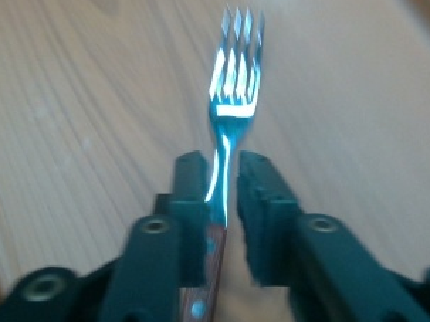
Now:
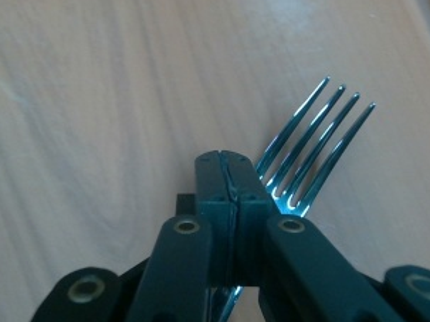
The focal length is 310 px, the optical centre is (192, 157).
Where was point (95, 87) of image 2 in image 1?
[159, 68]
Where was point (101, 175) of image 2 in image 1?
[174, 123]
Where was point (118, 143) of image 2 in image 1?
[181, 101]
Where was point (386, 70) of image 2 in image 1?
[359, 18]
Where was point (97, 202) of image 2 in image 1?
[175, 141]
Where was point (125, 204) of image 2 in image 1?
[194, 140]
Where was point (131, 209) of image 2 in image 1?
[198, 142]
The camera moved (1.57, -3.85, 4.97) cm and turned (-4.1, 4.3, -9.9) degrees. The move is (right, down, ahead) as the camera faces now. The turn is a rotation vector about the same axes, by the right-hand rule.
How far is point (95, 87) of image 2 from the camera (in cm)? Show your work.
In image 1: (159, 68)
Lens distortion: small
Corrected for the turn = (159, 68) rotated by (4.1, -4.3, 9.9) degrees = (153, 36)
Disparity in x = 153 - 95 = 58 px
Pixels from centre = 153 - 192 = -39 px
Depth = (focal length * move right - pixels from centre * move ahead) / disparity = (310 * 1.57 - (-39) * 4.97) / 58 = (486.7 - (-193.83)) / 58 = 680.53 / 58 = 11.7 cm
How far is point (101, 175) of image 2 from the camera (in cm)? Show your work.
In image 1: (174, 123)
Lens distortion: small
Corrected for the turn = (174, 123) rotated by (4.1, -4.3, 9.9) degrees = (158, 95)
Disparity in y = 95 - 175 = -80 px
Pixels from centre = 95 - 157 = -62 px
Depth = (focal length * move down - pixels from centre * move ahead) / disparity = (310 * (-3.85) - (-62) * 4.97) / (-80) = (-1193.5 - (-308.14)) / (-80) = -885.36 / (-80) = 11.1 cm
